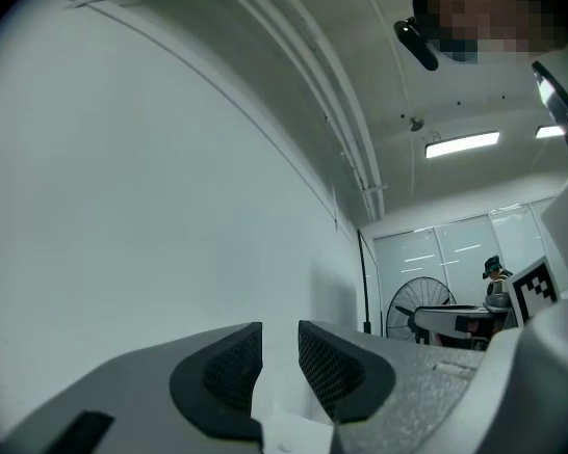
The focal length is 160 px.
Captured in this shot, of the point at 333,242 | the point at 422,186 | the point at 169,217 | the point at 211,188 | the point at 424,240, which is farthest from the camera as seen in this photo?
the point at 422,186

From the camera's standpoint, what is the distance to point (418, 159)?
246.3 cm

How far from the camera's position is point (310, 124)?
215.7 cm

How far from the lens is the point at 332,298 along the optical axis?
1.17m

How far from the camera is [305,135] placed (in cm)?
185.5

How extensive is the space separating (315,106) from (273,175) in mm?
1926

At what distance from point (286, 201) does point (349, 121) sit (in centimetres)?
121.8

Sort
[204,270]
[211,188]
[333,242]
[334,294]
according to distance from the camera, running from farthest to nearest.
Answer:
1. [333,242]
2. [334,294]
3. [211,188]
4. [204,270]

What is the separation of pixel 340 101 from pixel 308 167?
0.73m

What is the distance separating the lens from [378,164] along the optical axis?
283.6 cm

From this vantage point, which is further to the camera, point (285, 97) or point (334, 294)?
point (285, 97)

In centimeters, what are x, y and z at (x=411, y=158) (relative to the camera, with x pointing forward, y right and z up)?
(248.5, 247.0, 139.2)

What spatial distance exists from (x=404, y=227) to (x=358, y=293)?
1606 mm

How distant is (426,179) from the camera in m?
2.56

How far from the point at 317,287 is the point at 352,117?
5.303 ft

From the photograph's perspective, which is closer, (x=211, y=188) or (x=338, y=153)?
(x=211, y=188)

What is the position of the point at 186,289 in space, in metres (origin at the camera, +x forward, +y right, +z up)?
(0.361, -0.261, -0.163)

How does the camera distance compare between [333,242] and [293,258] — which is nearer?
[293,258]

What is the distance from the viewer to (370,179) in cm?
208.7

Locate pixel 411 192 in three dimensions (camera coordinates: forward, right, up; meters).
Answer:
(2.672, 2.569, 0.743)

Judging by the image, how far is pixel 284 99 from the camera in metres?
1.60

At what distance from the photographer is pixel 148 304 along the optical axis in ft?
0.89

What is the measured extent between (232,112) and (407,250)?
3083 millimetres
